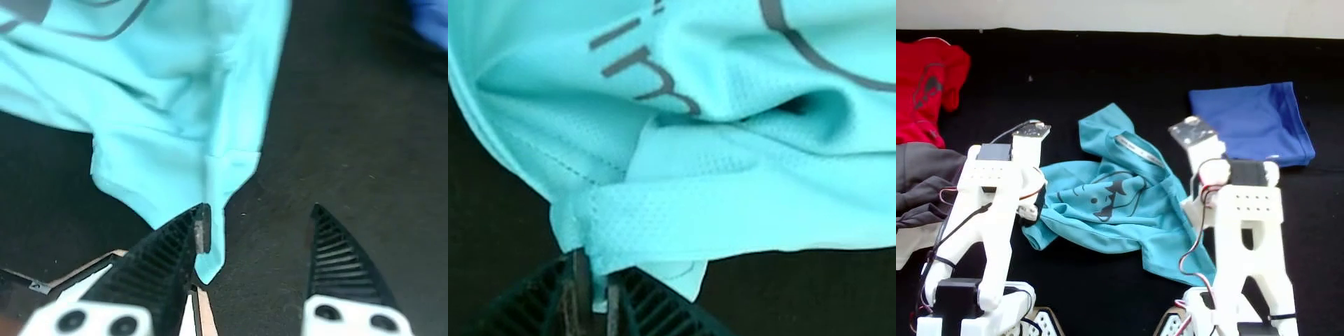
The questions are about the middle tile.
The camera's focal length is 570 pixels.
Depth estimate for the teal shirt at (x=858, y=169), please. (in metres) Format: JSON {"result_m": 0.151}
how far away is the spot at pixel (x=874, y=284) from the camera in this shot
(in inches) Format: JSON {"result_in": 7.6}
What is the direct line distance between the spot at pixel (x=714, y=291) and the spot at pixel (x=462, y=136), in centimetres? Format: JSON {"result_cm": 9.7}
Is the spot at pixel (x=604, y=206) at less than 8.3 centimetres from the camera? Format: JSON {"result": false}
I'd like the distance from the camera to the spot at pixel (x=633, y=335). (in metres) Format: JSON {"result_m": 0.103}
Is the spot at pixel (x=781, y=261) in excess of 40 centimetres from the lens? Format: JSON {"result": false}
